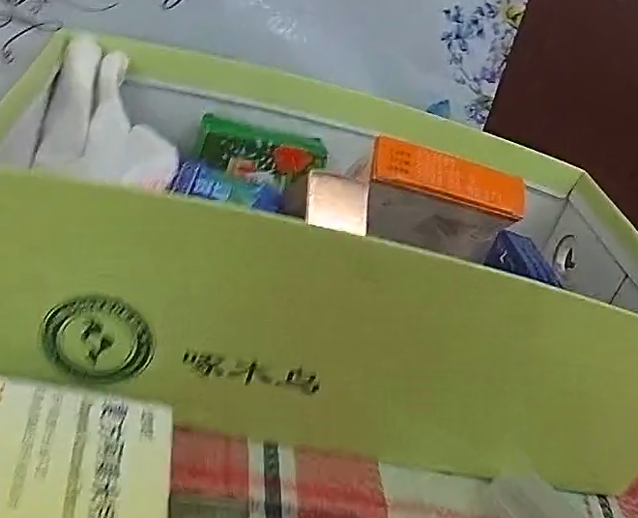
Question: The spot at (322, 161) vs the spot at (416, 417), which is nearer the lens?
Answer: The spot at (416, 417).

Question: The spot at (288, 121) vs the spot at (569, 450), which is nearer the lens?
Answer: The spot at (569, 450).

Question: The spot at (625, 511) vs the spot at (170, 64), which is nearer the lens?
Answer: The spot at (625, 511).

